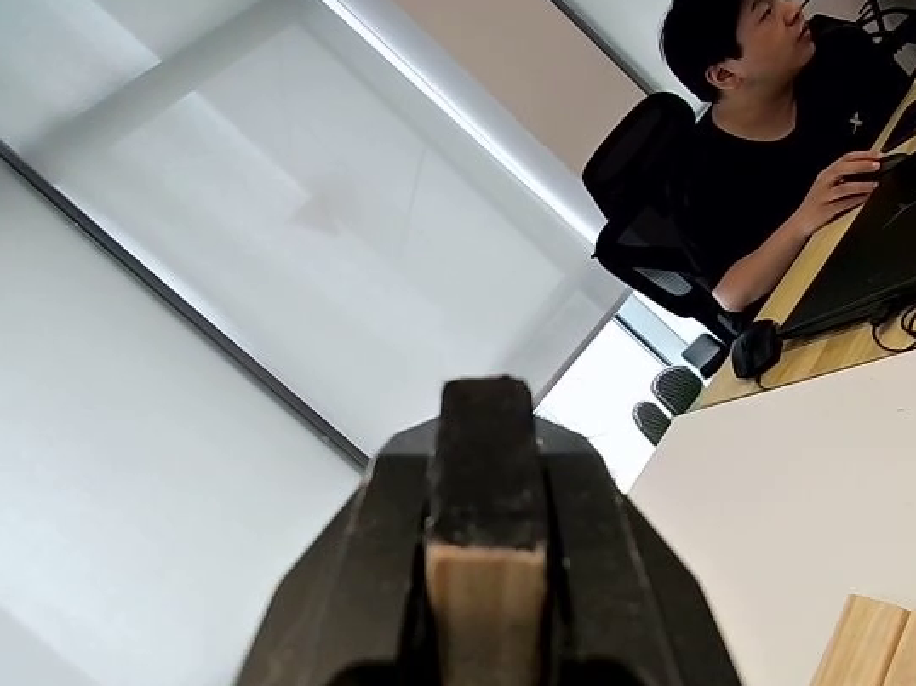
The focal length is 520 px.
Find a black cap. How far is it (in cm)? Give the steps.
Pixel: (486, 451)
Opposite edges: (433, 463), (538, 463)
Span in pixels = 538 - 433 = 105 px
True span ~ 1.5 cm
Distance = focal length * true span / span in pixels = 520 * 1.5 / 105 = 7.4 cm
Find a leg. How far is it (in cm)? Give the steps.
Pixel: (486, 637)
Opposite edges: (426, 575), (547, 575)
Span in pixels = 547 - 426 = 121 px
True span ~ 1.5 cm
Distance = focal length * true span / span in pixels = 520 * 1.5 / 121 = 6.4 cm
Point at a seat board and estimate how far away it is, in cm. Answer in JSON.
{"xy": [915, 673], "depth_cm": 24.2}
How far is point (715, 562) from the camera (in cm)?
44.3
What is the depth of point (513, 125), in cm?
158.8
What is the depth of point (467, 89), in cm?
159.3
